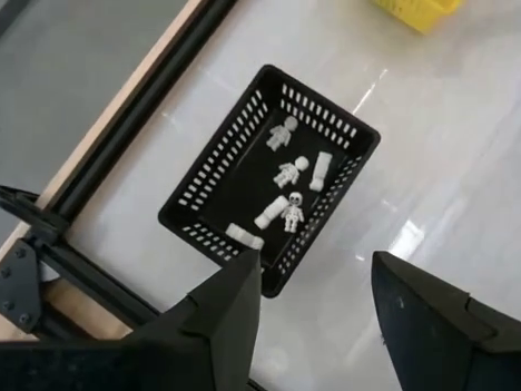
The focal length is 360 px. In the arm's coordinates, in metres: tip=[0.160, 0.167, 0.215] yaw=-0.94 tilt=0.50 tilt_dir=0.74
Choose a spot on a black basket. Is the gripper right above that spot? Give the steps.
Black basket: at (226, 191)
Spot straight below the gripper: (312, 262)
Gap right in the image ≈ -0.077 m
Gap up in the image ≈ 0.065 m
Image right, in the arm's axes = (cos(yaw), sin(yaw)) = (cos(-0.94), sin(-0.94)) = (0.590, -0.808)
Image up, in the arm's axes = (-sin(yaw), cos(yaw)) = (0.808, 0.590)
Move = gap right * image right + gap up * image up = -0.077 * (0.590, -0.808) + 0.065 * (0.808, 0.590) = (0.007, 0.101) m
New position = tip + move = (0.160, 0.167) + (0.007, 0.101) = (0.167, 0.268) m
Distance to move = sqrt(0.007^2 + 0.101^2) = 0.101 m
Lined up (within 0.02 m)? 0.101 >= 0.02, so no
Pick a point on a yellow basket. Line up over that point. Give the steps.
Yellow basket: at (423, 18)
Spot straight below the gripper: (312, 262)
Gap right in the image ≈ 0.104 m
Gap up in the image ≈ 0.215 m
Image right, in the arm's axes = (cos(yaw), sin(yaw)) = (cos(-0.94), sin(-0.94)) = (0.590, -0.808)
Image up, in the arm's axes = (-sin(yaw), cos(yaw)) = (0.808, 0.590)
Move = gap right * image right + gap up * image up = 0.104 * (0.590, -0.808) + 0.215 * (0.808, 0.590) = (0.235, 0.043) m
New position = tip + move = (0.160, 0.167) + (0.235, 0.043) = (0.395, 0.210) m
Distance to move = sqrt(0.235^2 + 0.043^2) = 0.239 m
Lined up before moving (within 0.02 m)? 0.239 >= 0.02, so no
